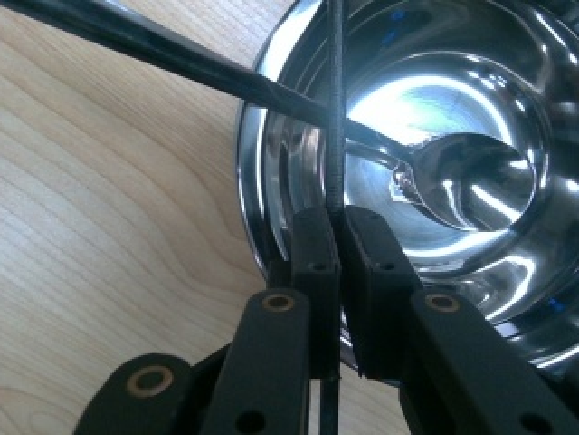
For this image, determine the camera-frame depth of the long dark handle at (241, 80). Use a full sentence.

From the lens, the long dark handle at (241, 80) is about 8.3 cm away.

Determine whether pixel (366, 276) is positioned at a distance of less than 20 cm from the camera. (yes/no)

Yes

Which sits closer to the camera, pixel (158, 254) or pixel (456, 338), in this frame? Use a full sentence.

Between pixel (158, 254) and pixel (456, 338), the one closer to the camera is pixel (456, 338).

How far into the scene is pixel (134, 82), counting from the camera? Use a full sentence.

Measured from the camera, pixel (134, 82) is 15.6 cm away.

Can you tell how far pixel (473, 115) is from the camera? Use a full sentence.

Relative to the camera, pixel (473, 115) sits at a depth of 14.2 cm.

